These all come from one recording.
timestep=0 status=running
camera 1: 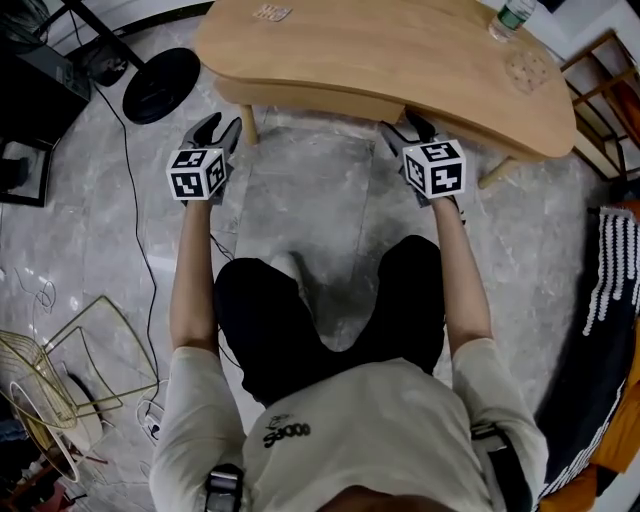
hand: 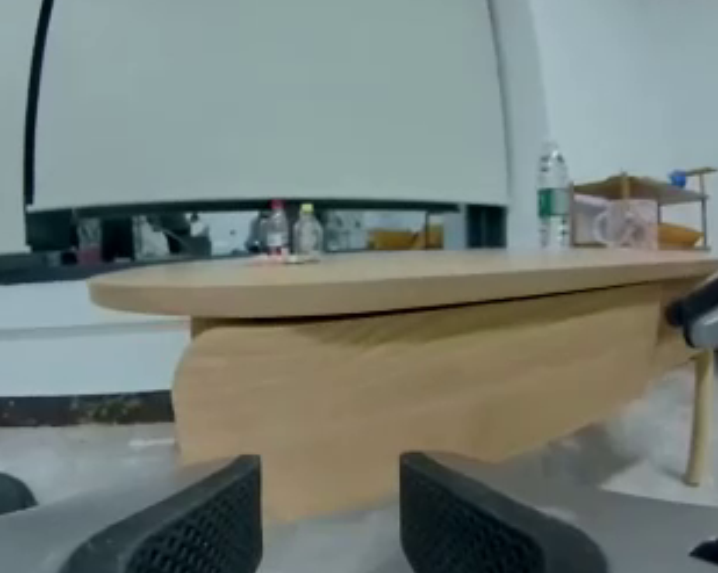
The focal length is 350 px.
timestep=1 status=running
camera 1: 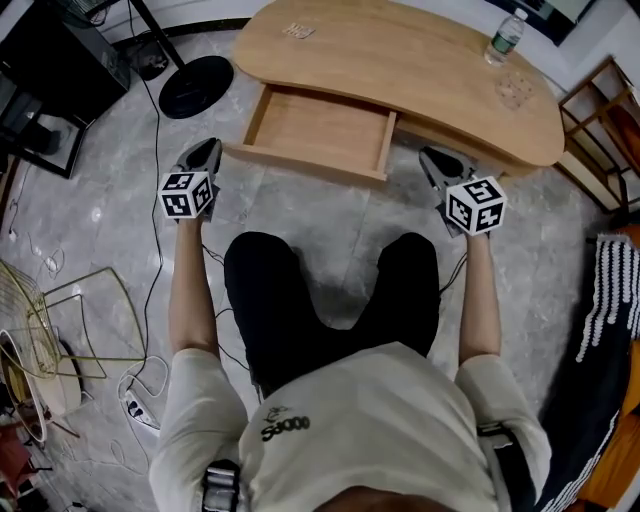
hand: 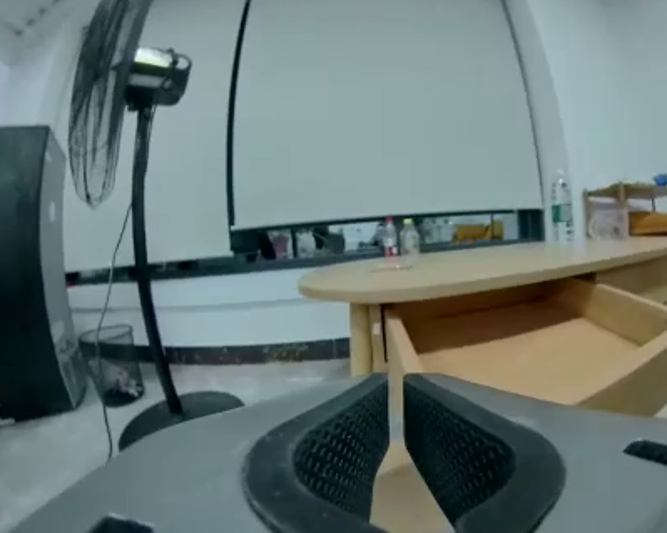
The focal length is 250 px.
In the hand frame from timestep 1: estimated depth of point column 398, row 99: 113.0 cm
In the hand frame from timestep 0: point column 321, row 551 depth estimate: 47.0 cm
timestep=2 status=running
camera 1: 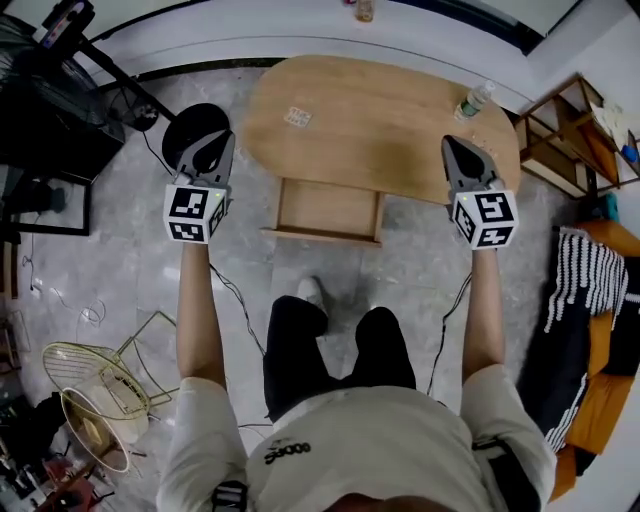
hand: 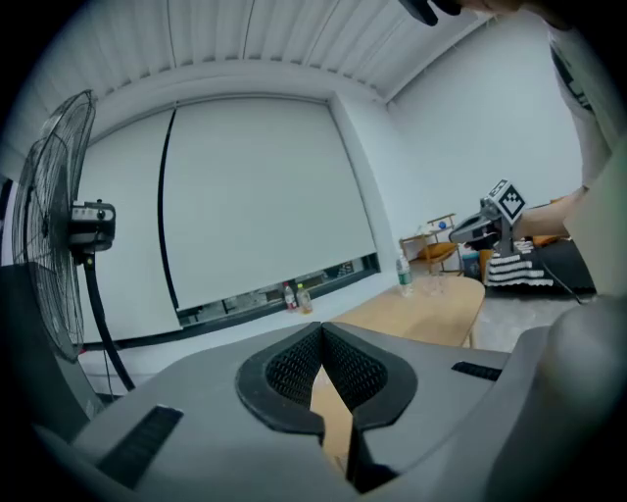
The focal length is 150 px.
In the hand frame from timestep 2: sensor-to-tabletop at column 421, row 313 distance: 48.1 cm
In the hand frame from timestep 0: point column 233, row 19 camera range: 94.2 cm
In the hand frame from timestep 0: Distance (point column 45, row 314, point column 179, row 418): 93.0 cm
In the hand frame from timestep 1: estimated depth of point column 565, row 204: 52.6 cm
